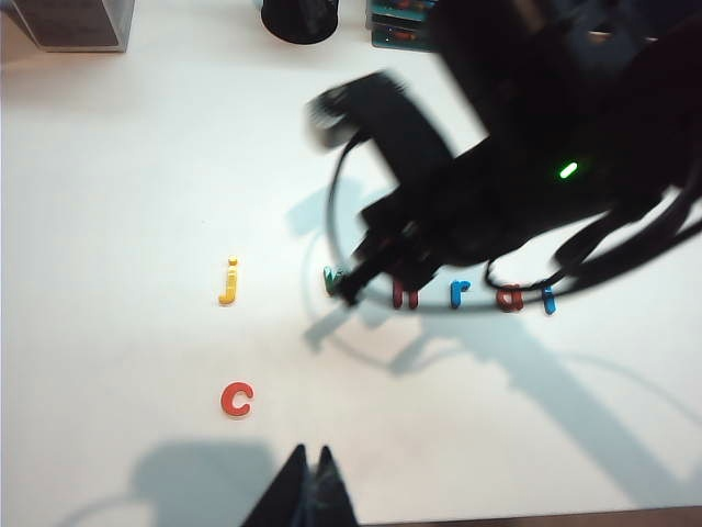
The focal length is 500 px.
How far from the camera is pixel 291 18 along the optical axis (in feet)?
1.74

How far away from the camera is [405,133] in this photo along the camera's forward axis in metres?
0.28

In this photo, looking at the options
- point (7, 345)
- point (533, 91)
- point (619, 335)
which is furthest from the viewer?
point (619, 335)

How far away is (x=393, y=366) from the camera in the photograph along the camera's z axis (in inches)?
15.66

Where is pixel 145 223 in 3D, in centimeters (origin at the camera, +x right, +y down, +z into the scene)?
(-18.3, -3.5, 42.5)

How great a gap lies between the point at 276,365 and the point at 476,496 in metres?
0.18

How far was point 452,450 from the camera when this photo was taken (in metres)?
0.38

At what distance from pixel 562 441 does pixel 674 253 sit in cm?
23.0

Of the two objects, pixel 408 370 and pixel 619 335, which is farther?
pixel 619 335

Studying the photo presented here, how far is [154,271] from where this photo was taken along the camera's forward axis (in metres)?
0.41

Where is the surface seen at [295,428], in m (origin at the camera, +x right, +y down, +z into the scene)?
(-0.048, 0.120, 0.367)

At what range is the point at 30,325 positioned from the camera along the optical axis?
0.38 m

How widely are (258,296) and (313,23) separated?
0.31m

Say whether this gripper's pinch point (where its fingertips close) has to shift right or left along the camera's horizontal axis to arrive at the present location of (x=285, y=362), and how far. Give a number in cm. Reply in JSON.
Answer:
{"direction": "left", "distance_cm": 4.9}

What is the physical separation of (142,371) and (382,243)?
219mm

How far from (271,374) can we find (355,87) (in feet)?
0.72

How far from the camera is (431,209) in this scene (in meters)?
0.27

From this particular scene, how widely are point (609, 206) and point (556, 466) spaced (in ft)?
0.84

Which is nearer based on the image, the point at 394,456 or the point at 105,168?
the point at 394,456

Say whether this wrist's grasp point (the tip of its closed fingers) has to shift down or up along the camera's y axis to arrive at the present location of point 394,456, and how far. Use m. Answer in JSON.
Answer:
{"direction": "down", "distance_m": 0.103}

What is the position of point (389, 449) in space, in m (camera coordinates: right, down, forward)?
(0.022, 0.137, 0.370)

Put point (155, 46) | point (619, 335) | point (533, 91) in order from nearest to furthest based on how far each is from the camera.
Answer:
point (533, 91) < point (619, 335) < point (155, 46)

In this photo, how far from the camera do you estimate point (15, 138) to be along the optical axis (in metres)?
0.45

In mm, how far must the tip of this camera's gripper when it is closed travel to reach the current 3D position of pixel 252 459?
286

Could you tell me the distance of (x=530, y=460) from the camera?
380 mm

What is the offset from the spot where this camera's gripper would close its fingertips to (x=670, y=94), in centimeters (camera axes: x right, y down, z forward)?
(11.0, -9.3, 6.7)

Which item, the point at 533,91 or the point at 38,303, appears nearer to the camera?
the point at 533,91
